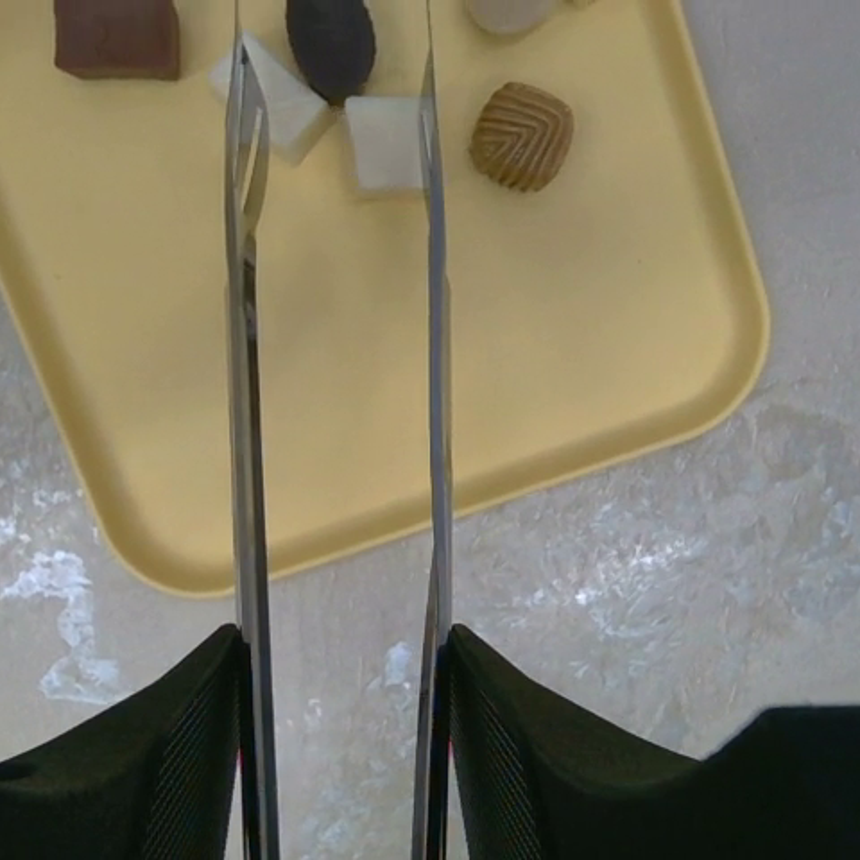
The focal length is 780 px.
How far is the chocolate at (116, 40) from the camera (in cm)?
23.3
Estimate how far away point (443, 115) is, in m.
0.24
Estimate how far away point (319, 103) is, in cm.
22.9
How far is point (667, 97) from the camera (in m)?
0.24
